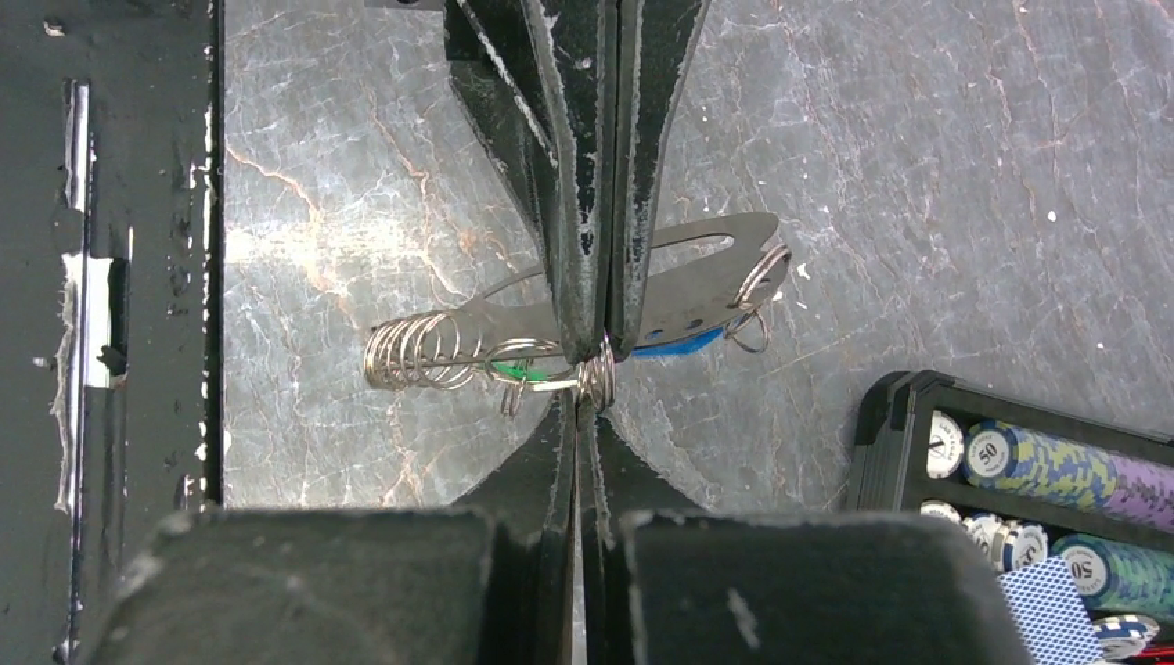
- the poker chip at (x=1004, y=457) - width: 3.5 centimetres
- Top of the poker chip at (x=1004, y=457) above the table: 7.3 centimetres
